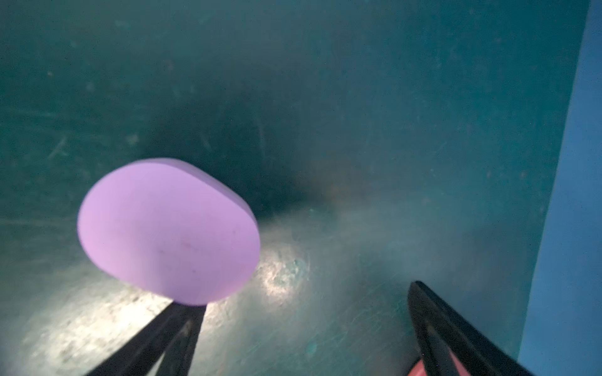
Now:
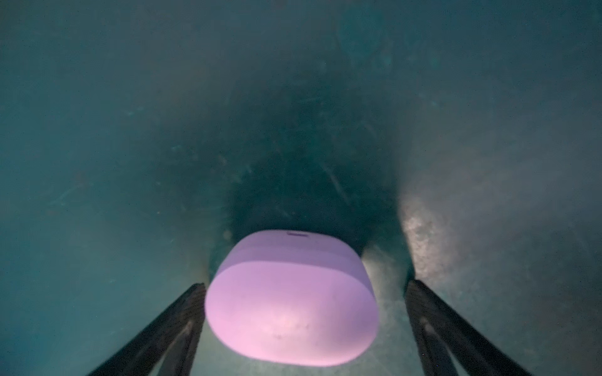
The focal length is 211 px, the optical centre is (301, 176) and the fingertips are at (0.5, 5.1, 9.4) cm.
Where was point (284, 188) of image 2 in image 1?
[217, 123]
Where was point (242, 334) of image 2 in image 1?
[116, 234]
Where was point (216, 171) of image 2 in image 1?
[156, 70]
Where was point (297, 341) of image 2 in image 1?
[176, 261]
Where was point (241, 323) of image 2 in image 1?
[125, 221]
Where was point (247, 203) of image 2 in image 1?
[174, 119]
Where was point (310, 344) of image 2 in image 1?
[188, 268]
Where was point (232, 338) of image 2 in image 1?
[99, 234]
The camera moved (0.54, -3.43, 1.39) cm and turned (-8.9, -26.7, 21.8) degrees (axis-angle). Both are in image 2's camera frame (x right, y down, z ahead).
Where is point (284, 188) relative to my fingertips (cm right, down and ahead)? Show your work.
In image 1: (217, 123)
Lens distortion: small
With the camera's turn undone = (217, 123) rotated by (8.9, 26.7, -21.8) degrees = (297, 109)
Shift in y = 109 - 188 = -79 px
Pixels from centre = 109 - 176 = -67 px
Depth = (focal length * move down - pixels from centre * move ahead) / shift = (211 * (-3.43) - (-67) * 1.39) / (-79) = (-723.73 - (-93.13)) / (-79) = -630.6 / (-79) = 8.0 cm
Right of the camera = (x - centre x) * depth / focal length = (284 - 301) * 8.0 / 211 = -0.6 cm
Down from the camera = (y - centre y) * depth / focal length = (188 - 176) * 8.0 / 211 = 0.5 cm
Offset = (right, down, depth) - fingertips = (-0.6, 0.5, 8.0) - (0.5, 5.1, 9.4) = (-1.1, -4.6, -1.4) cm
Between the fingers? no
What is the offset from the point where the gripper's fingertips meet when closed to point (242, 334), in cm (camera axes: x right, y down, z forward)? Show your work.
In image 1: (116, 234)
Lens distortion: small
With the camera's turn undone = (116, 234) rotated by (8.9, 26.7, -21.8) degrees = (268, 225)
Shift in y = 225 - 334 = -109 px
Pixels from centre = 225 - 176 = 49 px
Depth = (focal length * move down - pixels from centre * move ahead) / shift = (211 * (-3.43) - 49 * 1.39) / (-109) = (-723.73 - 68.11) / (-109) = -791.84 / (-109) = 7.3 cm
Right of the camera: about -2.0 cm
Down from the camera: about 5.1 cm
Offset = (right, down, depth) - fingertips = (-2.0, 5.1, 7.3) - (0.5, 5.1, 9.4) = (-2.5, 0.0, -2.1) cm
Between the fingers? maybe
